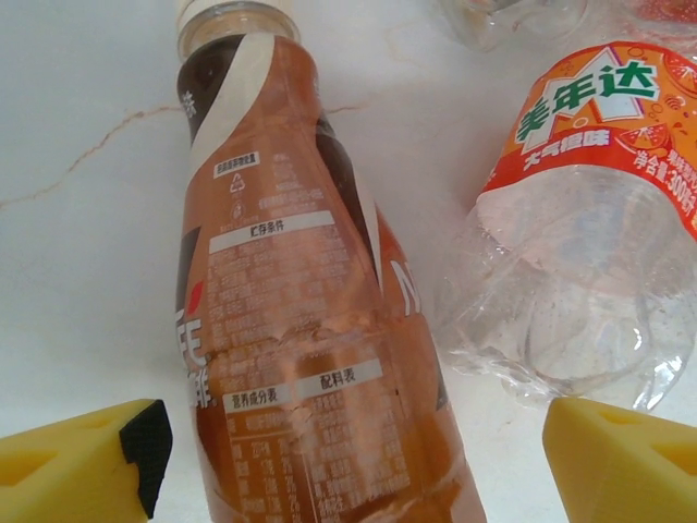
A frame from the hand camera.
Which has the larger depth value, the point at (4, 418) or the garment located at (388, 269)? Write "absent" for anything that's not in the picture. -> absent
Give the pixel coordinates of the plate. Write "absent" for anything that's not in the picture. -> absent
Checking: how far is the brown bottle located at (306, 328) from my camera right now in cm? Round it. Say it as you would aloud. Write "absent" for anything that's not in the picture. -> eight centimetres
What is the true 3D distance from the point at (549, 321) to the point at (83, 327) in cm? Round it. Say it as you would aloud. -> thirteen centimetres
